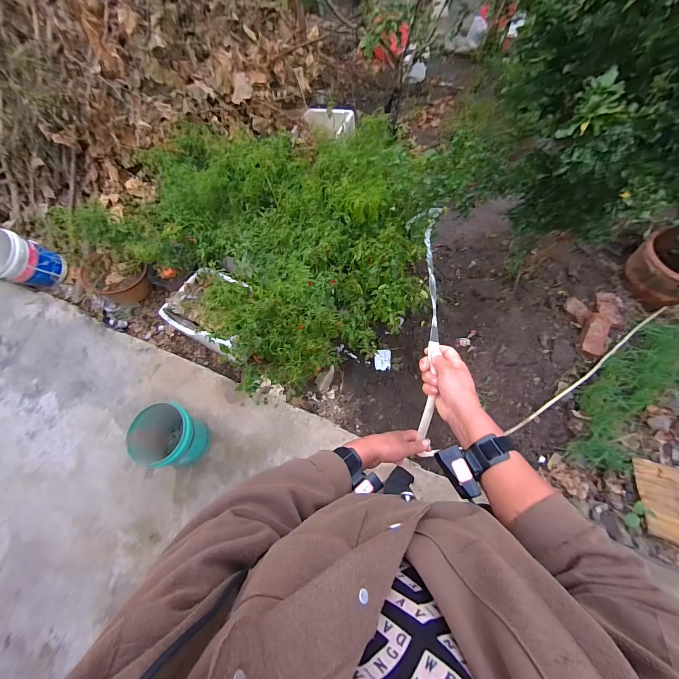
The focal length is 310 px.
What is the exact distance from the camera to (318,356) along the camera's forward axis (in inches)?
56.40

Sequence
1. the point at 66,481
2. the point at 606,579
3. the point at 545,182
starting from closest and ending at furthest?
the point at 606,579 < the point at 545,182 < the point at 66,481

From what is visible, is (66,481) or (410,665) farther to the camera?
(66,481)

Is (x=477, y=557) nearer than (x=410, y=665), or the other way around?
(x=410, y=665)

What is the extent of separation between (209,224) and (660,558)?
8.451ft

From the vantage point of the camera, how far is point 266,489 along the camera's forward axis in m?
0.403

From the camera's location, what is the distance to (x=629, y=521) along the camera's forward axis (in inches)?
49.80

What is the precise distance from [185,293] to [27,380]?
3.242ft

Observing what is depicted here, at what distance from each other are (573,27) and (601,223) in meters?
0.662

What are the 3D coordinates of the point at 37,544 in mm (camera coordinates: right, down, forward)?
(-1313, 889, 1346)

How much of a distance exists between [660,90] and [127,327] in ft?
8.275

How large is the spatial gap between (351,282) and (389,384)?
640 mm

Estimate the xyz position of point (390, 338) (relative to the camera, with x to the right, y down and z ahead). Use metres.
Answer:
(0.314, -0.004, 1.923)

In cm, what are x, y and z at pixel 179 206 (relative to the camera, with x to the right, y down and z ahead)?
(-90.7, -75.2, 176.2)

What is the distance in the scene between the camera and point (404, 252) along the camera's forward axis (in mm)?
1410

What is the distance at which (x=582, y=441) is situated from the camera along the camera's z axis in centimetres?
147.7

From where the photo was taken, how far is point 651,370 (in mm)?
1590

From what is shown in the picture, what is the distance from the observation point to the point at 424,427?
57.1 centimetres

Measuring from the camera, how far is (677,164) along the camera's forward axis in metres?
0.891

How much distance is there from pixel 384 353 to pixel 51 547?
1.806 metres

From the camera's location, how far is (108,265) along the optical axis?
6.608 feet

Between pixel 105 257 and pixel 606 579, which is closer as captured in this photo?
pixel 606 579

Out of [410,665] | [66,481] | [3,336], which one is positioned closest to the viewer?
[410,665]
